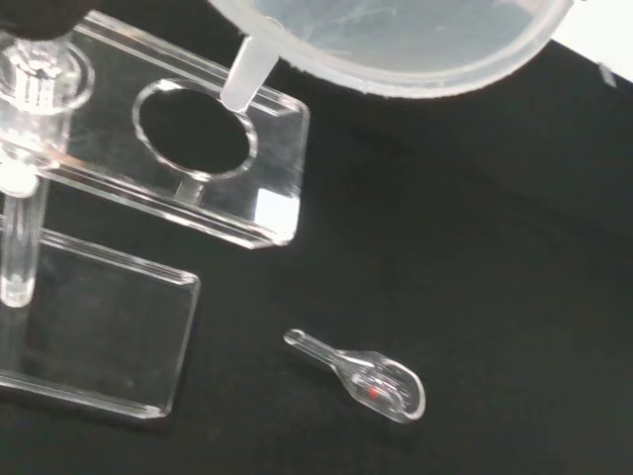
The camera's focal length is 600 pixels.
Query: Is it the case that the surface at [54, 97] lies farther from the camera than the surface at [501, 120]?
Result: no
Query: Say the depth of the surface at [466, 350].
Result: 19.1 inches
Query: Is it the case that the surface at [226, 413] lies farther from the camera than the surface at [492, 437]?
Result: no
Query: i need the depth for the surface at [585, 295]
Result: 23.3 inches
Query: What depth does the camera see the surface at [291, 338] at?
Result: 16.5 inches
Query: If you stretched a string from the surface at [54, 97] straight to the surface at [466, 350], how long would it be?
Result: 14.8 inches
